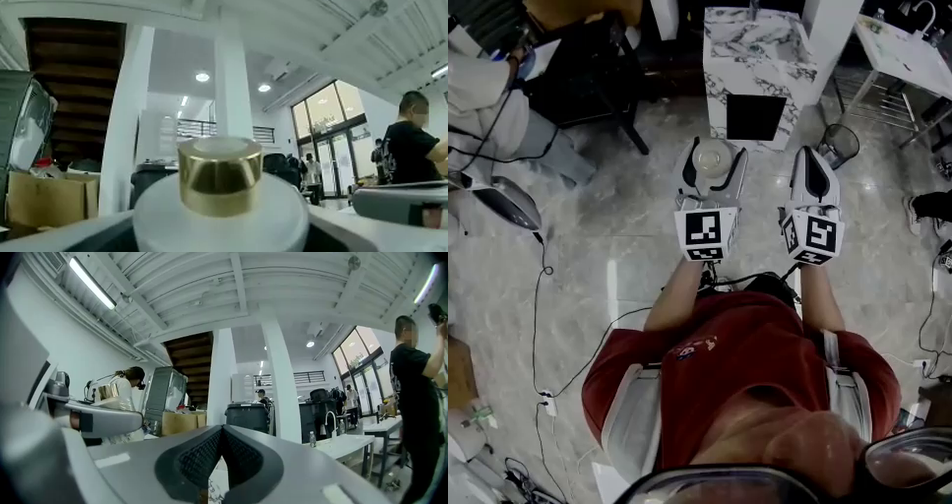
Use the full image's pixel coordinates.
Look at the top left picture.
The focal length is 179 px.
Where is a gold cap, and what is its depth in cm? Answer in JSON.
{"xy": [219, 174], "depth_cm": 6.6}
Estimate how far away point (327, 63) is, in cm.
220.6
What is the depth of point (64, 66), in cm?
185.7
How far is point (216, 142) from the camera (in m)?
0.08
